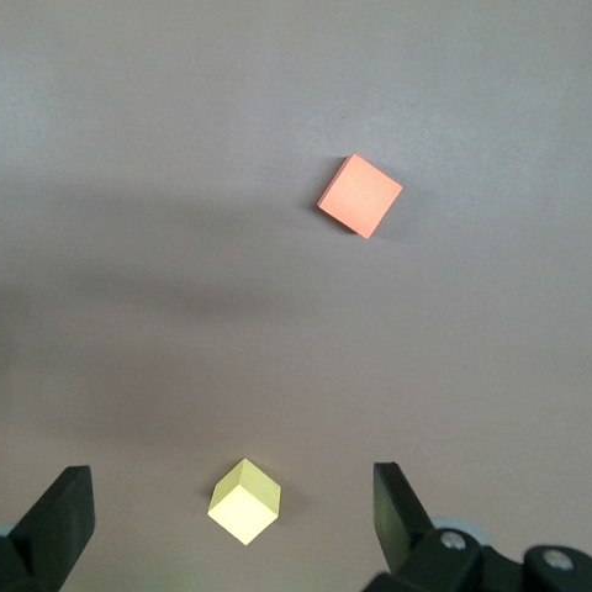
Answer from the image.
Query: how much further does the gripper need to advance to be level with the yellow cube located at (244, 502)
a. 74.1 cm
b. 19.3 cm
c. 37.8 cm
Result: c.
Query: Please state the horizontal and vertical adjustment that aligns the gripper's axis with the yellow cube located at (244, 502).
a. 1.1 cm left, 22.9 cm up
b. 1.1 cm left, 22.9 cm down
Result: b.
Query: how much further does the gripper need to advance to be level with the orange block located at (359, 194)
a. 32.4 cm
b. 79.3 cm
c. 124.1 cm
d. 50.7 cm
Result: a.
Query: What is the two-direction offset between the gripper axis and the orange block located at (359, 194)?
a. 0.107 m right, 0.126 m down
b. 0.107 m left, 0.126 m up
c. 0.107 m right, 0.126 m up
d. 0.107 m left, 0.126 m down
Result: c.
